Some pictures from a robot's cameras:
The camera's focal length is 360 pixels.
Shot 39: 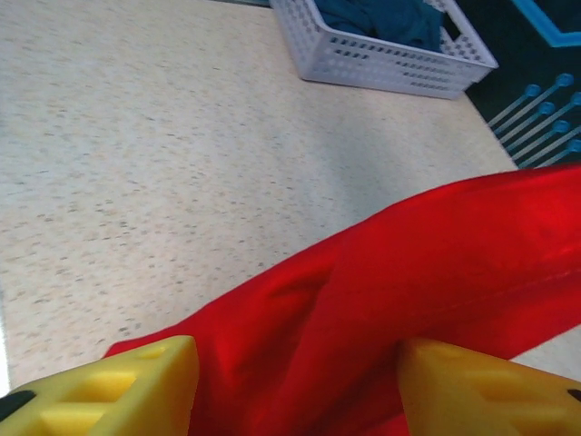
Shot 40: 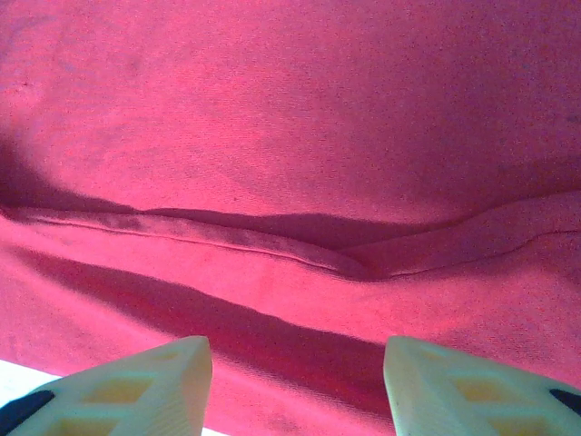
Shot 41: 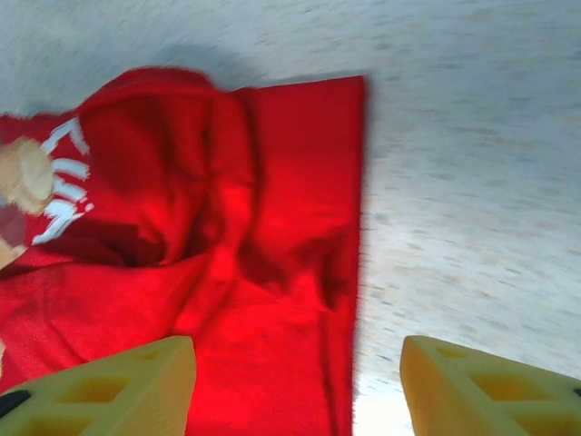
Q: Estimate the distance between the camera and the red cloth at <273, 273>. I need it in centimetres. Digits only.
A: 17.9
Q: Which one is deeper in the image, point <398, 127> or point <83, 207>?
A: point <83, 207>
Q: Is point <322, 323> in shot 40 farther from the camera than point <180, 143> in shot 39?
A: no
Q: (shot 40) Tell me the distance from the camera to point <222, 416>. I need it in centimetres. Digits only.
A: 17.1
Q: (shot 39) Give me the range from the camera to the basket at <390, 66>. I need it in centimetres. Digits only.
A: 49.5
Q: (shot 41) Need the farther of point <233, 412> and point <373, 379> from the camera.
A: point <233, 412>
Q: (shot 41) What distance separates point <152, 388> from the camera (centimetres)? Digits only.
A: 6.9
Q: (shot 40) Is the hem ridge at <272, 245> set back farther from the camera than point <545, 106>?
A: yes
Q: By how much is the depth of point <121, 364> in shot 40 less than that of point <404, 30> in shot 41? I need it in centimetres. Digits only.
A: 9.5
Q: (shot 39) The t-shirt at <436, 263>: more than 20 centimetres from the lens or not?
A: no
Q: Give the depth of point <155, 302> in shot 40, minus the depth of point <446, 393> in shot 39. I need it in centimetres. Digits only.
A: 12.1
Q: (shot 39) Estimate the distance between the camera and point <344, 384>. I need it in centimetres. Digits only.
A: 9.7
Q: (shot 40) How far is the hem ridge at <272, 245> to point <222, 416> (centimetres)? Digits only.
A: 8.8
